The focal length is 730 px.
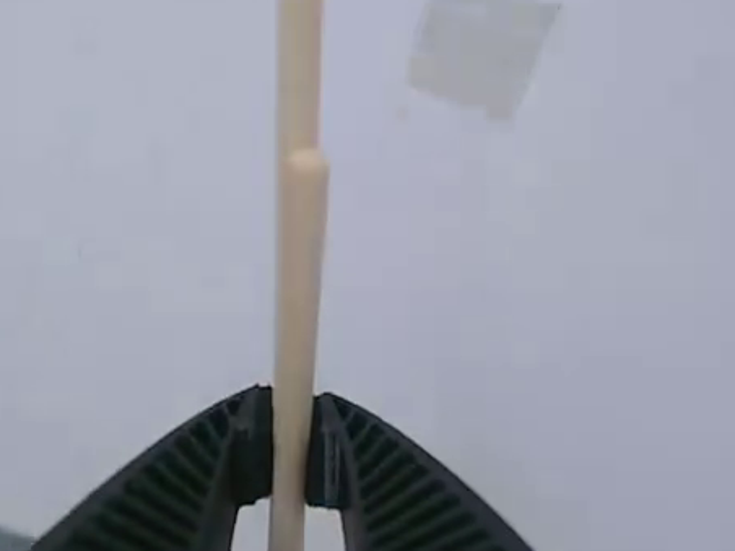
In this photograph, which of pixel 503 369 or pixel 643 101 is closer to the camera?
pixel 643 101

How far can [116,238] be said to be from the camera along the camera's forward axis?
39.8cm

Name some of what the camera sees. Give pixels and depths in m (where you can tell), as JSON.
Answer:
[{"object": "pale wall", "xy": [7, 117], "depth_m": 0.383}, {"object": "held chopstick", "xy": [300, 69]}]

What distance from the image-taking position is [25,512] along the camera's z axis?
0.459m

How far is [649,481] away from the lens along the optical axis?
41.5 centimetres

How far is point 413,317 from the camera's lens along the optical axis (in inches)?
15.59

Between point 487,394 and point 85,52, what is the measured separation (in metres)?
0.278

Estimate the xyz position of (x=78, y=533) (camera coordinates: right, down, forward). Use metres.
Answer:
(-0.034, 0.031, 0.087)

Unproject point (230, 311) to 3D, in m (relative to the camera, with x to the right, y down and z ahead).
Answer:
(-0.076, 0.020, 0.405)

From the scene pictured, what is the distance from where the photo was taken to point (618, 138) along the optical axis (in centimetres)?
35.8

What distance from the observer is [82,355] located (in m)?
0.422

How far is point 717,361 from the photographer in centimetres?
38.8

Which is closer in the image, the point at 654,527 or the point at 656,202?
the point at 656,202

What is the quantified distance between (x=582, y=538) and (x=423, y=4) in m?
0.308

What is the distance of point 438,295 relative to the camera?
0.391 m

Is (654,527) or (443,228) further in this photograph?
(654,527)

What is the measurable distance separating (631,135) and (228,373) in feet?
0.813
